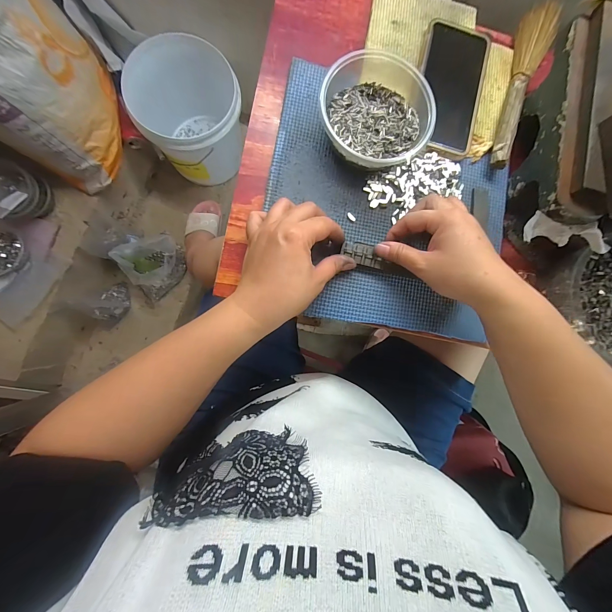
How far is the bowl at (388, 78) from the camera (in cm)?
30.0
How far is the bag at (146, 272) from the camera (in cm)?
82.8
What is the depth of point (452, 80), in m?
0.33
